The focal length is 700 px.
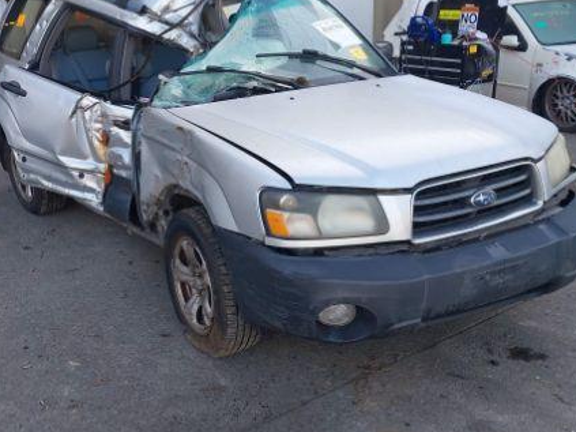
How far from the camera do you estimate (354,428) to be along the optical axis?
2939mm

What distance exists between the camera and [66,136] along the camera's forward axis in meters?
4.36

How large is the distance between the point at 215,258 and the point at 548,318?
6.19 feet

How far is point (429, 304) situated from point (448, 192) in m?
0.47

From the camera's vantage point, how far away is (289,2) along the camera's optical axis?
165 inches

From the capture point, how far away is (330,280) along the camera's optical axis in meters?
2.60

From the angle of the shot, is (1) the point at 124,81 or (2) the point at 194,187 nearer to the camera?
(2) the point at 194,187

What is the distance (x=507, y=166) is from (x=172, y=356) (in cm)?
181

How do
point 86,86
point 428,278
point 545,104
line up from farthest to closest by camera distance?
point 545,104
point 86,86
point 428,278

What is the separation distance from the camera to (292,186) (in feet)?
8.87

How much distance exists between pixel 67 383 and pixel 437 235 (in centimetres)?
183

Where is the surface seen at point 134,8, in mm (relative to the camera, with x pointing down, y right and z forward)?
(-1198, -891, 3981)

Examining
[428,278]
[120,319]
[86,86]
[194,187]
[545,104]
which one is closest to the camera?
[428,278]

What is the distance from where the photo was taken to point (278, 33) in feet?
13.1

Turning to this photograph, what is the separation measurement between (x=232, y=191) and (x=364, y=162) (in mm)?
544

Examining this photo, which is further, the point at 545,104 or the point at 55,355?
the point at 545,104

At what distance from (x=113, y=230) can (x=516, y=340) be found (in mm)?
2949

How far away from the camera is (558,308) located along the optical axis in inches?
153

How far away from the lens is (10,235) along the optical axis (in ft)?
16.8

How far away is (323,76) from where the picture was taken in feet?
12.8

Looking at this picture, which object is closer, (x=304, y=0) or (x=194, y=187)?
(x=194, y=187)

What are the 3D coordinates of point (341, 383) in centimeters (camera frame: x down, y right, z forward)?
(77, 24, 325)

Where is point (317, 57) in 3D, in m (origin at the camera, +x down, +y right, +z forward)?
(-0.90, 0.17, 3.99)
